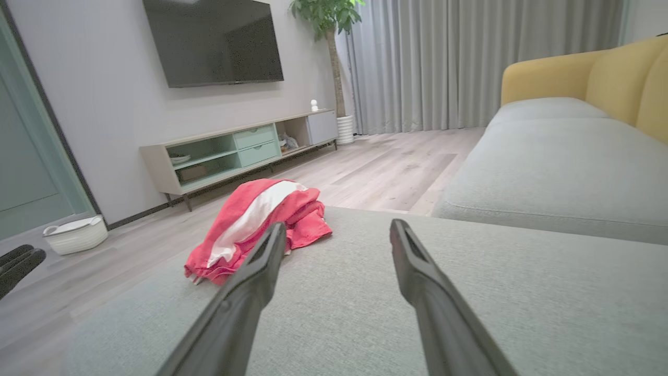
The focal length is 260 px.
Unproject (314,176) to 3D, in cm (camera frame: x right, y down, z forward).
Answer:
(-17.3, -28.8, 226.7)

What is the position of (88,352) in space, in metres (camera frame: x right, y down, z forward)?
(-0.310, 0.180, 0.309)

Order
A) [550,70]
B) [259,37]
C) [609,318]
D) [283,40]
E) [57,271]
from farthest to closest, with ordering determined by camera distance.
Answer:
[283,40] → [259,37] → [550,70] → [57,271] → [609,318]

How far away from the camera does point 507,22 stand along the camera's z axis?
272.3 cm

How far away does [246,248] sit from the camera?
40.3 cm

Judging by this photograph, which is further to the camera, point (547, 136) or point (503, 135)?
point (503, 135)

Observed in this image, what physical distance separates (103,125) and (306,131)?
172.6 centimetres

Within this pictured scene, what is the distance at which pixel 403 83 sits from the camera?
356.1 centimetres

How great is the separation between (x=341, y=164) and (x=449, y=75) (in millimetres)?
1995

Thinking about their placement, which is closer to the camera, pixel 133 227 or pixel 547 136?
pixel 547 136

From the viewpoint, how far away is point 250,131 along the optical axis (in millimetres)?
2231

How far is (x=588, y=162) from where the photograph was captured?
0.590 metres

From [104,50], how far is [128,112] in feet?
1.309

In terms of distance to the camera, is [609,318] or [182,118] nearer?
[609,318]

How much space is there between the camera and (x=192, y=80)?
2.025 meters

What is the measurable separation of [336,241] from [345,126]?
3.245 metres

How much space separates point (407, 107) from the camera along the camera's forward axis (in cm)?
366.1

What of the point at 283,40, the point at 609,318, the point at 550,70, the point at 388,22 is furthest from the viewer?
the point at 388,22

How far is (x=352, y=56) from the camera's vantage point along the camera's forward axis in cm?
381.1

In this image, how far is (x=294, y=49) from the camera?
2970mm

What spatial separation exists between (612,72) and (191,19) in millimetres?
2832

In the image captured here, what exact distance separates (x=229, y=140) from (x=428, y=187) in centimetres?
162.1

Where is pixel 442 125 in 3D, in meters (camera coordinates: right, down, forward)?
(1.464, -1.149, 3.491)
